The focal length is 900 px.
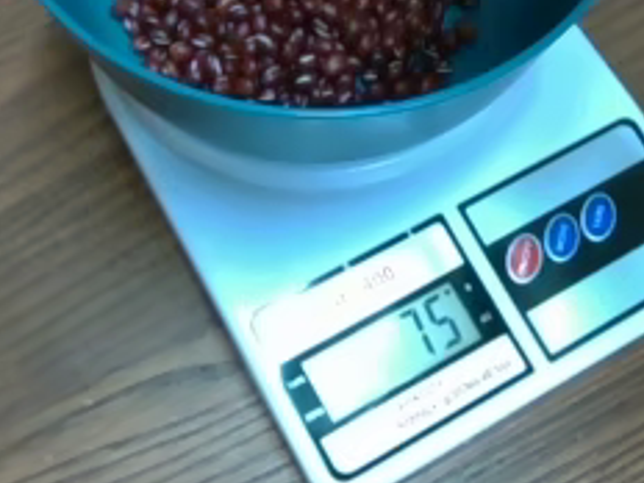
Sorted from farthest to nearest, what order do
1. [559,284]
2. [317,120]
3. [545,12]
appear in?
1. [559,284]
2. [545,12]
3. [317,120]

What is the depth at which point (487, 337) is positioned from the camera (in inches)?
10.61

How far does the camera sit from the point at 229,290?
269 millimetres

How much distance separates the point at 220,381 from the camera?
0.280 meters

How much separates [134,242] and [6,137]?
5.9 cm

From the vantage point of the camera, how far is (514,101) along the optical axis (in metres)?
0.291

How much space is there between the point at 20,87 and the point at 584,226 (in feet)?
0.642

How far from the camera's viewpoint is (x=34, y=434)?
0.274 metres

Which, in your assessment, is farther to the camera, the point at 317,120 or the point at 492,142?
the point at 492,142

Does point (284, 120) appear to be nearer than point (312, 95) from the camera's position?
Yes

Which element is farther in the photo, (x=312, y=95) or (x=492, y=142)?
(x=492, y=142)

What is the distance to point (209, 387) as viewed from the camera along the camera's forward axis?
27.9cm

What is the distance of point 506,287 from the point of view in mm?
274

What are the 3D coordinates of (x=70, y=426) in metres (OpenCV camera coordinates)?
(-0.075, 0.056, 0.275)

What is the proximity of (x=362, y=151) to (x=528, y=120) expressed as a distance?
3.12 inches

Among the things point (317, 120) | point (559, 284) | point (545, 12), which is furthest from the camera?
point (559, 284)

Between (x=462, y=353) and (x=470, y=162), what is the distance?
2.39 inches

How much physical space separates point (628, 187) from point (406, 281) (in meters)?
0.079

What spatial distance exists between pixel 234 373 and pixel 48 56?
13.2cm

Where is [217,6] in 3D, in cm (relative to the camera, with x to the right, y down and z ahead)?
(-3.1, -7.0, 26.9)

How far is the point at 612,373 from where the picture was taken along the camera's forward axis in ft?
0.929

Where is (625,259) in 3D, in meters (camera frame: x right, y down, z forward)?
(0.095, 0.006, 0.279)

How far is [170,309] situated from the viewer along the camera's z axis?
28.8 centimetres
